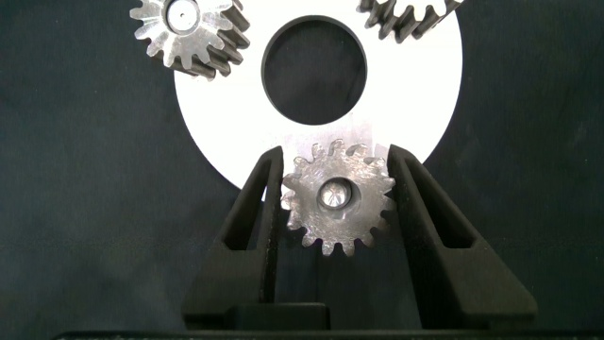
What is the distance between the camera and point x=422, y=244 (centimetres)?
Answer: 8.5 cm.
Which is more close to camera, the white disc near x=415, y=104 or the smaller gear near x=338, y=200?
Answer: The smaller gear.
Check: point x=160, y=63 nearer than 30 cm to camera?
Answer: Yes.
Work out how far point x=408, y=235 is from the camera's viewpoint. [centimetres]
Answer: 9.6 cm.
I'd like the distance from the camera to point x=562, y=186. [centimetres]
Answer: 15.2 cm.
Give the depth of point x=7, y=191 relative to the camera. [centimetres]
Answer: 17.7 cm.
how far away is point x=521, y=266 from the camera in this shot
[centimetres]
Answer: 16.1 cm.
